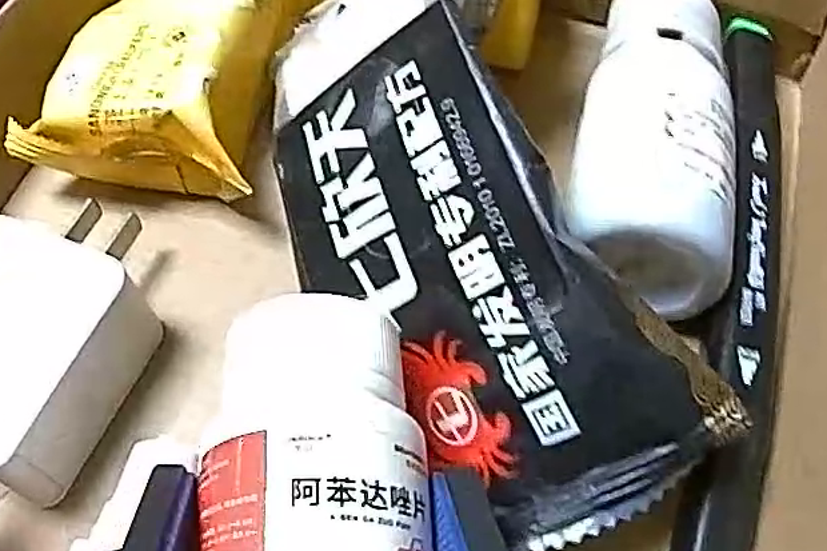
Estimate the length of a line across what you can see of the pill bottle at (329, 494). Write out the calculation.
Physical size ≈ 3.1 cm
Edge pixels: (198, 494), (428, 494)
Size in the image = 428 - 198 = 230 px
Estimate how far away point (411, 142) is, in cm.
13.9
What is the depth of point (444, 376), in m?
0.128
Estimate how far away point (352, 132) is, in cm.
14.8
